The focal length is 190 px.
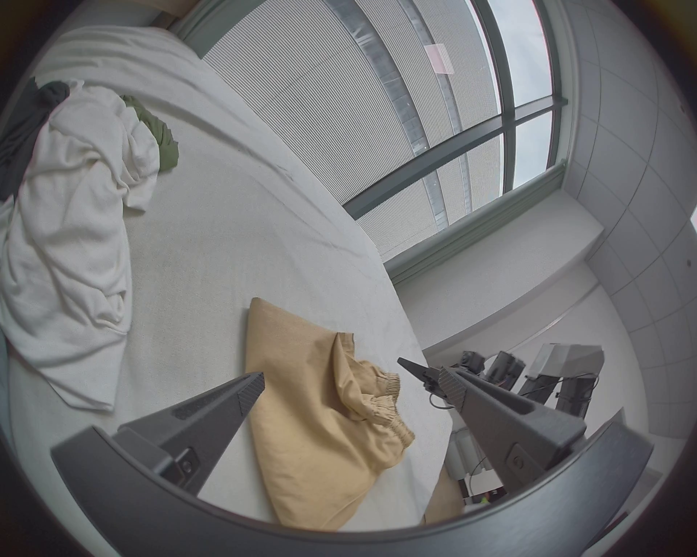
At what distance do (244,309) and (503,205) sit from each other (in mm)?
2230

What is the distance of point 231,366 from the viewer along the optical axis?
0.512 ft

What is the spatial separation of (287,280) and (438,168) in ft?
4.823

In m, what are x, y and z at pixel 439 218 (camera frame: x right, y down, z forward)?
(0.878, -0.586, 1.668)

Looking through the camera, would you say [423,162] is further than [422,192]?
No

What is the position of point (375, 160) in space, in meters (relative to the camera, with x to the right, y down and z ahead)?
(0.192, -0.824, 1.169)

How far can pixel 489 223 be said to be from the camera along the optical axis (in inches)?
64.23

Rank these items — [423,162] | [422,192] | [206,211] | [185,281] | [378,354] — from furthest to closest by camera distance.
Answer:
[422,192] > [423,162] > [378,354] > [206,211] > [185,281]

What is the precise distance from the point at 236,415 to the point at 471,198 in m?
2.153

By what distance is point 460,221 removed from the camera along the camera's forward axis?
5.238 ft

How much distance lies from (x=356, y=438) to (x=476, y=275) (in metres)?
2.035

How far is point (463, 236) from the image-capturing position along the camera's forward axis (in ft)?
5.581

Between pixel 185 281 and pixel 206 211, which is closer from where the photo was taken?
pixel 185 281

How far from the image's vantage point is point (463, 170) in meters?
1.304

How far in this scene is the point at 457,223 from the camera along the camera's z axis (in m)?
1.604

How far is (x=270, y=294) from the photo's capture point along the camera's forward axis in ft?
0.836

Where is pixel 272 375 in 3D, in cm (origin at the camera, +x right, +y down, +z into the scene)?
(-7.3, 9.2, 16.2)

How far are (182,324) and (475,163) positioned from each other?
197.4 cm

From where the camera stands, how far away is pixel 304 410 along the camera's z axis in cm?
15.9

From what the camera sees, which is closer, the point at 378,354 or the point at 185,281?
the point at 185,281

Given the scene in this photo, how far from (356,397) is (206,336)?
0.179m

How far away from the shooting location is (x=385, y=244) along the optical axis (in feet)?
5.783

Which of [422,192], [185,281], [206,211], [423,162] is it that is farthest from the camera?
[422,192]
